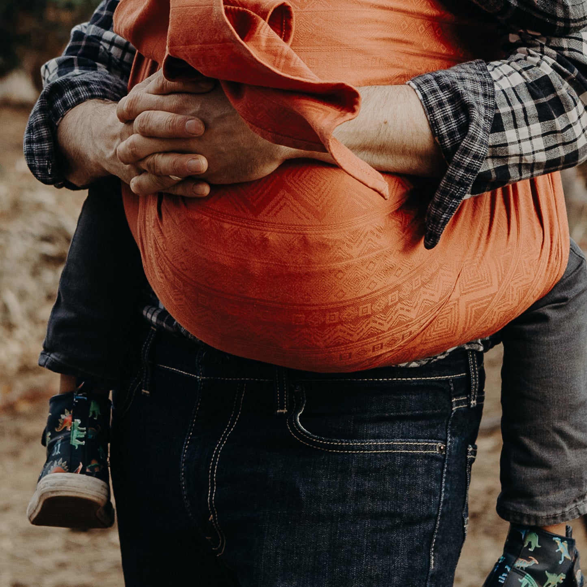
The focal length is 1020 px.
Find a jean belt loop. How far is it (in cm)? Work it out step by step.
Position in the image: (146, 362)
Opposite edges: (144, 395), (151, 326)
Size in the image = sqrt((151 - 144)^2 + (395 - 326)^2) = 69 px
Real size ≈ 6.5 cm
Distance = focal length * real size / size in the image = 1020 * 6.5 / 69 = 96.1 cm
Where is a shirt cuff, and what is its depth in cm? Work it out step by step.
Position in the image: (456, 133)
Opposite edges: (432, 248), (465, 63)
Size in the image = sqrt((465 - 432)^2 + (248 - 63)^2) = 188 px
Real size ≈ 14.4 cm
Distance = focal length * real size / size in the image = 1020 * 14.4 / 188 = 78.1 cm
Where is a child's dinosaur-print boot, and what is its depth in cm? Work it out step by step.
Position in the image: (74, 464)
Opposite edges: (68, 527), (83, 384)
Size in the image = sqrt((83 - 68)^2 + (527 - 384)^2) = 144 px
Real size ≈ 14.5 cm
Distance = focal length * real size / size in the image = 1020 * 14.5 / 144 = 102.7 cm
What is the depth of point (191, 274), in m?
0.81
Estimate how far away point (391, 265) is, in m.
0.79
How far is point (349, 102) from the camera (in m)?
0.70
